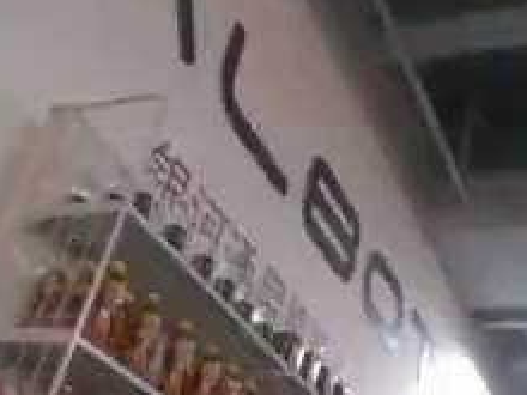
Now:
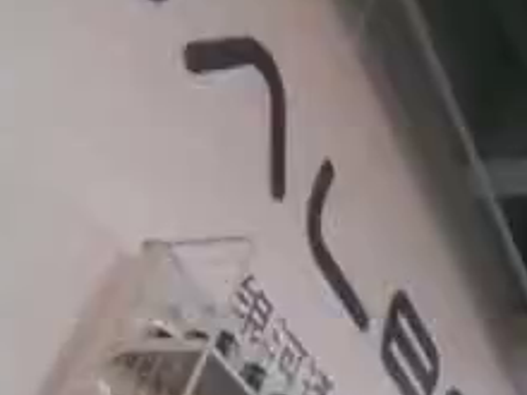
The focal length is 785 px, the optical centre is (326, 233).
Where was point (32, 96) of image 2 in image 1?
out of view
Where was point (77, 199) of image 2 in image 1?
out of view
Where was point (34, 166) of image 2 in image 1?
out of view
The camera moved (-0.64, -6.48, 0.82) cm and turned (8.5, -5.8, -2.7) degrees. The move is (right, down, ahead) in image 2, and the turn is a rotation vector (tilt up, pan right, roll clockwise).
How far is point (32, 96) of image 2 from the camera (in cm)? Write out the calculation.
Same point in image 1: out of view, so can't triangulate
Depth by eye ≈ 175.7 cm
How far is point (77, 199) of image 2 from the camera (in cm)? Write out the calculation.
Same point in image 1: out of view, so can't triangulate
Depth by eye ≈ 184.9 cm
